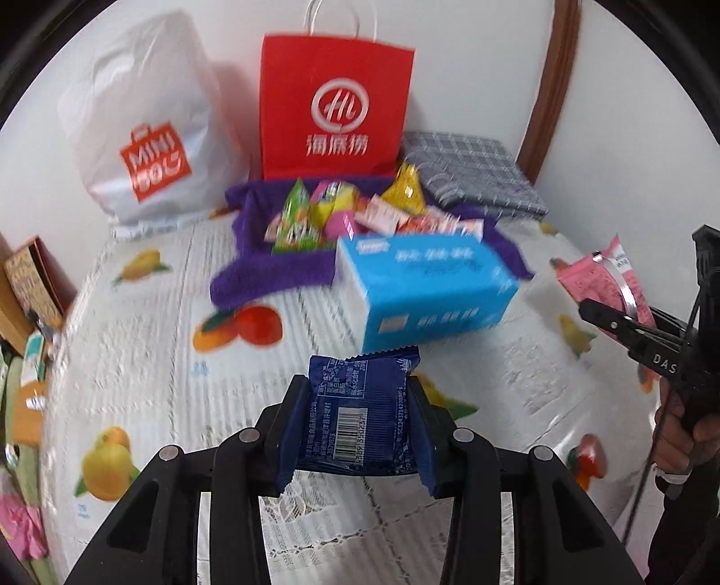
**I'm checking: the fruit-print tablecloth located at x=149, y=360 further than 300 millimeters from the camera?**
no

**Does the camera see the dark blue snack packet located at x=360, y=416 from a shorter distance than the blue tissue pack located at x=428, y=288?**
yes

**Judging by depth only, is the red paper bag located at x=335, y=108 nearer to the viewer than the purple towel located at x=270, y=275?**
no

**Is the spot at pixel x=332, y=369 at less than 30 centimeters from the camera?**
yes

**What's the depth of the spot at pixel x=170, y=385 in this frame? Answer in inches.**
7.1 inches

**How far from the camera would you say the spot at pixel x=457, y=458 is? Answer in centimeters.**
6.7 centimeters

